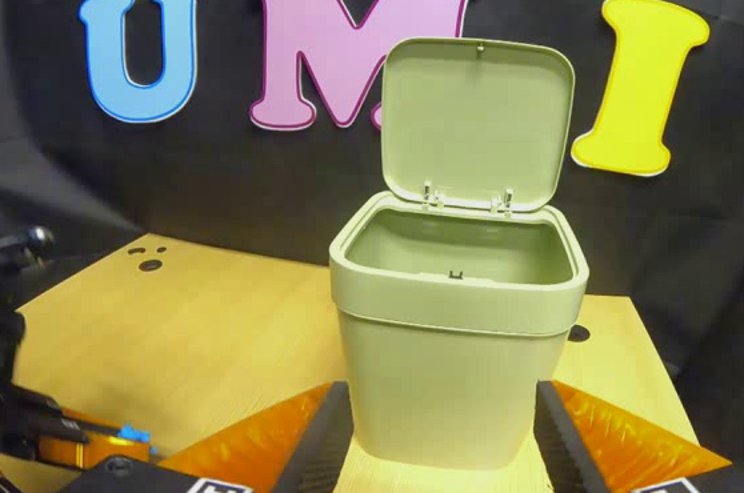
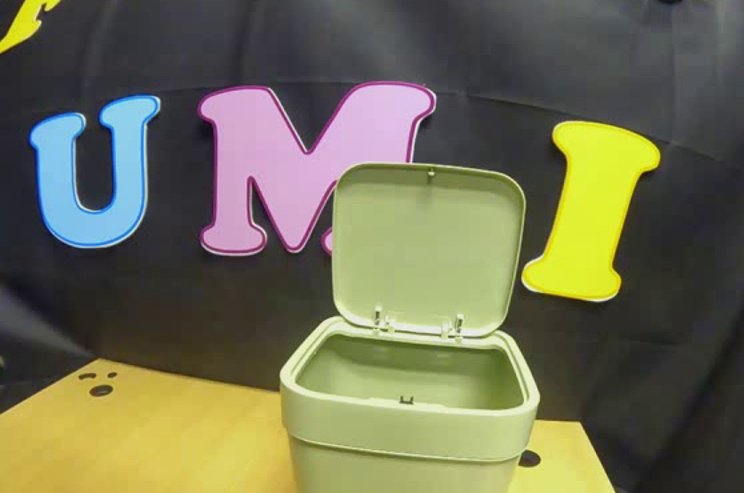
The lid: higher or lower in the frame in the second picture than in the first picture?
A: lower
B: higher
A
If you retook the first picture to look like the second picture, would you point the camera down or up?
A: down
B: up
B
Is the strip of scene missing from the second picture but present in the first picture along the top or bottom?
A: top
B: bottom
B
